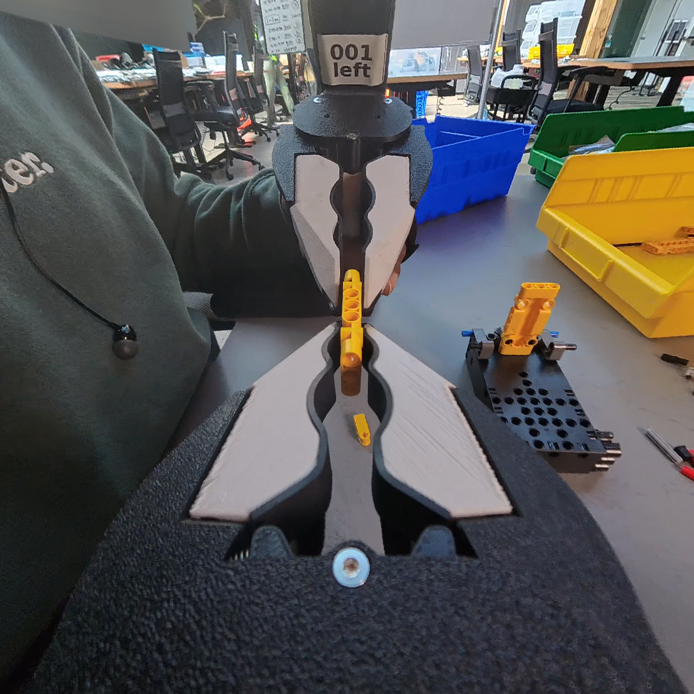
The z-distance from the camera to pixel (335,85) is 211 mm.
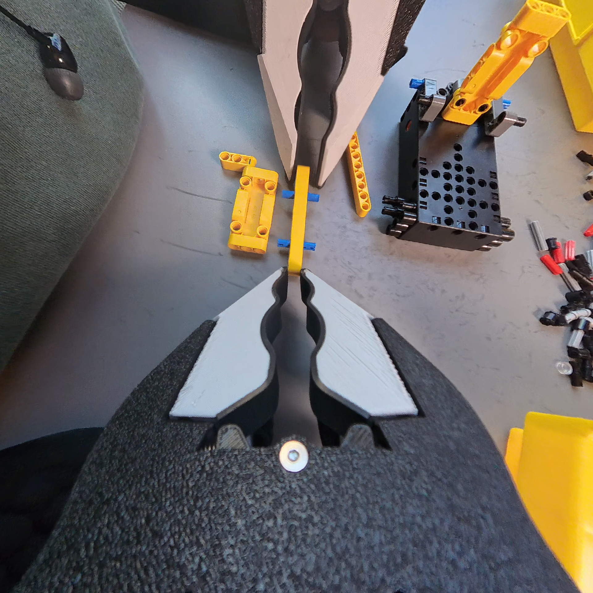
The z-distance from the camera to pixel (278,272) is 127 mm.
